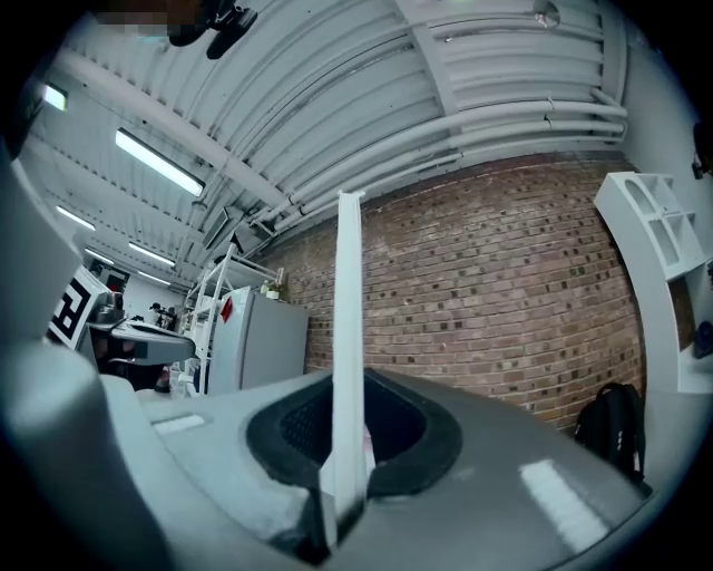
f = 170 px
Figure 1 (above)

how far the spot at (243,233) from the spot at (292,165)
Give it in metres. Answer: 1.15
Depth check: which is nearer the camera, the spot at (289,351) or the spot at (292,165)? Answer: spot at (289,351)
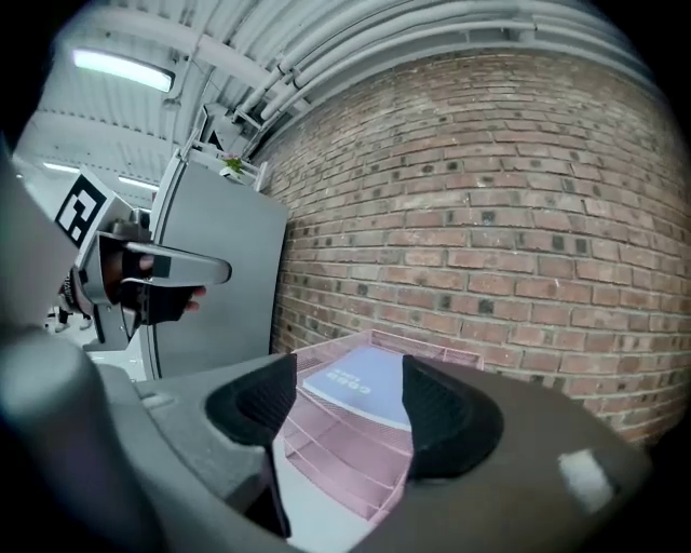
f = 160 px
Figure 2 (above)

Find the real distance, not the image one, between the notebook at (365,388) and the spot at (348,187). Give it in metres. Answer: 0.68
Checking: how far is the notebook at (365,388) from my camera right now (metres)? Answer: 0.24
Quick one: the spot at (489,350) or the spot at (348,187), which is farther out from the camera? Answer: spot at (348,187)
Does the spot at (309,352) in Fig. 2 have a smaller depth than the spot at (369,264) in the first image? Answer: Yes
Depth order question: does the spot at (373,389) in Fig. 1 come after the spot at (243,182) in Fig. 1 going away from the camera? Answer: No
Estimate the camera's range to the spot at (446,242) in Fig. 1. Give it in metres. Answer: 1.01
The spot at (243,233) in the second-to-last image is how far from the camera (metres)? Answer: 2.00
